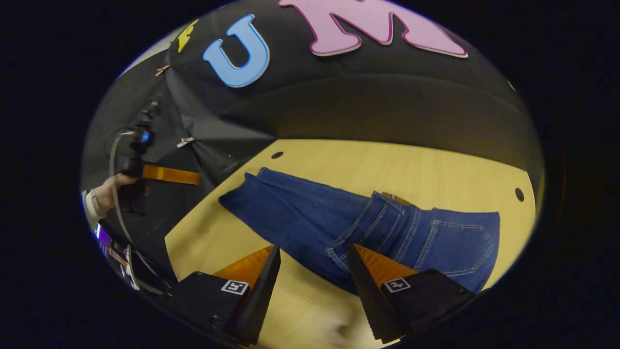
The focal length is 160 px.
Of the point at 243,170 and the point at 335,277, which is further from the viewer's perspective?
the point at 243,170

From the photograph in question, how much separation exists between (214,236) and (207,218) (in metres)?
0.109

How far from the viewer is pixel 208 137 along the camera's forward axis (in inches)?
26.12

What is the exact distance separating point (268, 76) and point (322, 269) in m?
0.547

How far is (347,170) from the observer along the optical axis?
41.1 centimetres

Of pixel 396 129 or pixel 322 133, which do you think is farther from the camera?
pixel 322 133

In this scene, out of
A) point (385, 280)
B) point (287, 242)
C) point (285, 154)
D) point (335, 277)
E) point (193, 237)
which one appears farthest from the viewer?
point (285, 154)

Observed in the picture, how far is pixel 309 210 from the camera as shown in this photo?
33.3 cm

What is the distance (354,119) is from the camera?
0.404 m

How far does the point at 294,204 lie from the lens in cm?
36.1

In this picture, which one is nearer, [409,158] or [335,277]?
[335,277]

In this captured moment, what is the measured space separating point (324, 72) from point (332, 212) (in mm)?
369

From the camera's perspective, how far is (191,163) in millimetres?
733

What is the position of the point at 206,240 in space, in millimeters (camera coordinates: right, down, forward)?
(-301, 202, 337)

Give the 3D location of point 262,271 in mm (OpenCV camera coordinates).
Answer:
(-36, 78, 93)

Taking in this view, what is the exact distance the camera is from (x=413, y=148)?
380 millimetres

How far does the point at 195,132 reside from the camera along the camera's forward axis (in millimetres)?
621

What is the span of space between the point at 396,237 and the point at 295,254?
7.01 inches

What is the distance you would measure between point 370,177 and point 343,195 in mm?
90

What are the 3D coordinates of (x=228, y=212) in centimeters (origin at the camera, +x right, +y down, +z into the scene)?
(-24.3, 11.4, 40.5)

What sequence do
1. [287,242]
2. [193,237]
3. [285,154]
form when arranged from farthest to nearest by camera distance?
[285,154], [193,237], [287,242]

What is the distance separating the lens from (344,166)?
0.426 metres

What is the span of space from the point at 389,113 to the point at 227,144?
0.742m
